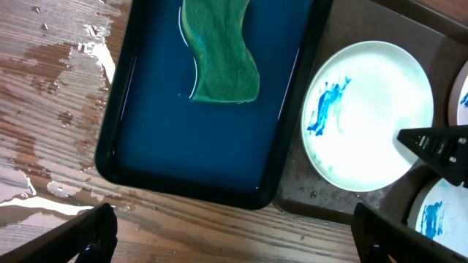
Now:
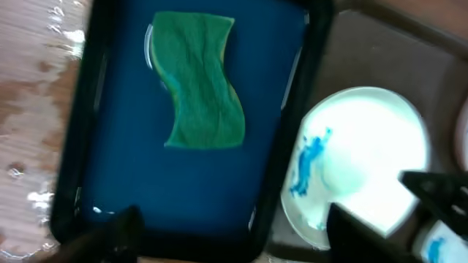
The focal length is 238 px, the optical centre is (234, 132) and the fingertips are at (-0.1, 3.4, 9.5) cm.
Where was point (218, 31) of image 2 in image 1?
[238, 2]
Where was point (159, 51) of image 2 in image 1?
[189, 17]
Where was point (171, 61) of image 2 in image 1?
[199, 25]
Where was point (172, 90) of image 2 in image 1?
[199, 51]
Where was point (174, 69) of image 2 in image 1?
[202, 32]
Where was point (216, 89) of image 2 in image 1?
[236, 51]
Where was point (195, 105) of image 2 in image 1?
[219, 63]
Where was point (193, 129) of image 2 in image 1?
[216, 85]
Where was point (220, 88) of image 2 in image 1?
[239, 49]
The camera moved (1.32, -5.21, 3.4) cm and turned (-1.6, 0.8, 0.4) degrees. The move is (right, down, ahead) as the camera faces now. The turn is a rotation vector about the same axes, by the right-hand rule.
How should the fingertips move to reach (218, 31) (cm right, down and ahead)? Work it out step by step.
In image 1: (238, 2)
Lens distortion: small
With the camera's turn undone = (238, 2) rotated by (1.6, -0.8, -0.4) degrees = (234, -7)
Parallax in y = -7 - 31 = -38 px
Pixels from centre = -7 - 132 = -139 px
Depth = (focal length * move down - pixels from centre * move ahead) / parallax = (238 * (-5.21) - (-139) * 3.4) / (-38) = (-1239.98 - (-472.6)) / (-38) = -767.38 / (-38) = 20.2 cm
Right of the camera = (x - centre x) * depth / focal length = (218 - 234) * 20.2 / 238 = -1.4 cm
Down from the camera = (y - centre y) * depth / focal length = (31 - 132) * 20.2 / 238 = -8.6 cm
Offset = (right, down, depth) - fingertips = (-1.4, -8.6, 20.2) - (-0.1, 3.4, 9.5) = (-1.3, -12.0, 10.7) cm
Between the fingers? no
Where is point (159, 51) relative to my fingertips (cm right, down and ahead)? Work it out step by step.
In image 1: (189, 17)
Lens distortion: small
With the camera's turn undone = (189, 17) rotated by (1.6, -0.8, -0.4) degrees = (184, 9)
Parallax in y = 9 - 51 = -42 px
Pixels from centre = 9 - 132 = -123 px
Depth = (focal length * move down - pixels from centre * move ahead) / parallax = (238 * (-5.21) - (-123) * 3.4) / (-42) = (-1239.98 - (-418.2)) / (-42) = -821.78 / (-42) = 19.6 cm
Right of the camera = (x - centre x) * depth / focal length = (159 - 234) * 19.6 / 238 = -6.2 cm
Down from the camera = (y - centre y) * depth / focal length = (51 - 132) * 19.6 / 238 = -6.7 cm
Offset = (right, down, depth) - fingertips = (-6.2, -6.7, 19.6) - (-0.1, 3.4, 9.5) = (-6.1, -10.1, 10.1) cm
Between the fingers? no
